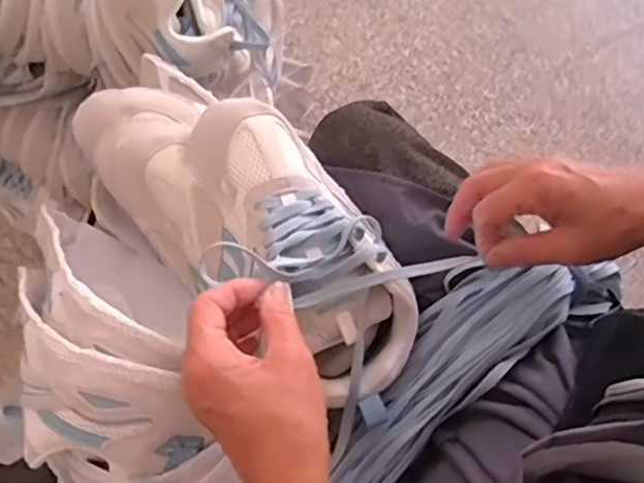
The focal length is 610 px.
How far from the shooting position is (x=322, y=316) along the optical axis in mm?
421

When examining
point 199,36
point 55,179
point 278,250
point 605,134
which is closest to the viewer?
point 278,250

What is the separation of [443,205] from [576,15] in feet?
3.025

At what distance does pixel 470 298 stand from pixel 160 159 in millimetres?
248

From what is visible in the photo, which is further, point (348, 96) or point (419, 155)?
point (348, 96)

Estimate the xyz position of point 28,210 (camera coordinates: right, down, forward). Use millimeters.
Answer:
(-402, -42, 870)

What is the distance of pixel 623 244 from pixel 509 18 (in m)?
0.962

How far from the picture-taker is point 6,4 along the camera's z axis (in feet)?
1.969

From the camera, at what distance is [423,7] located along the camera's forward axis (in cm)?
122.4

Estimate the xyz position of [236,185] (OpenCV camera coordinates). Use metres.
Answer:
(-0.059, -0.039, 0.432)

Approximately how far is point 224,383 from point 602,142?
3.014ft

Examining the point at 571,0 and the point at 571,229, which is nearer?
the point at 571,229

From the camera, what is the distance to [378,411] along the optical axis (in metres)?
0.414

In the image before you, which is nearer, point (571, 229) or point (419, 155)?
point (571, 229)

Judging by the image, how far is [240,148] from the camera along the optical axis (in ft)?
1.421

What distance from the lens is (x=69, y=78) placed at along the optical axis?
27.35 inches

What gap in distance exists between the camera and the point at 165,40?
0.559 meters

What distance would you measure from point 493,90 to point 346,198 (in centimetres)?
72.8

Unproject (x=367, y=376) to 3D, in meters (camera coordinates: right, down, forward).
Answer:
(0.031, 0.093, 0.420)

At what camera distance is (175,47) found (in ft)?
1.853

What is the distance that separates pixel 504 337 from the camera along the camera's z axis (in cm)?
42.8

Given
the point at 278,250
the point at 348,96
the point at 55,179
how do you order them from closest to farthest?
the point at 278,250, the point at 55,179, the point at 348,96

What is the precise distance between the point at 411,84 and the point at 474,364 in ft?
2.613
